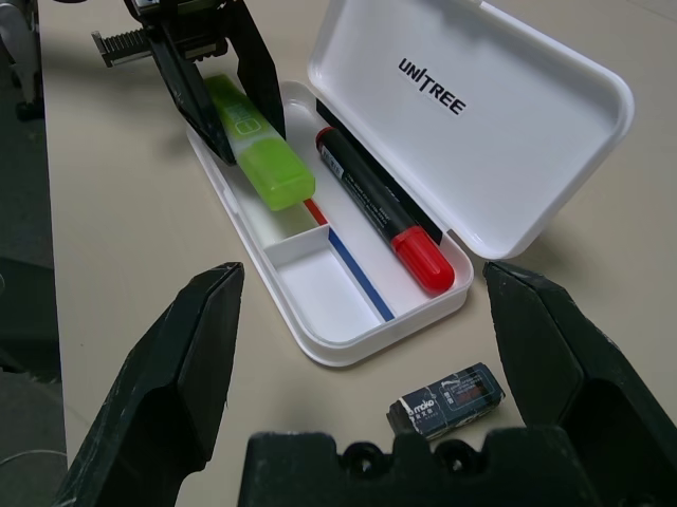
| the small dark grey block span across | 1.7 centimeters |
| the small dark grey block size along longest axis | 4.3 centimeters |
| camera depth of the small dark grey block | 15.3 centimeters |
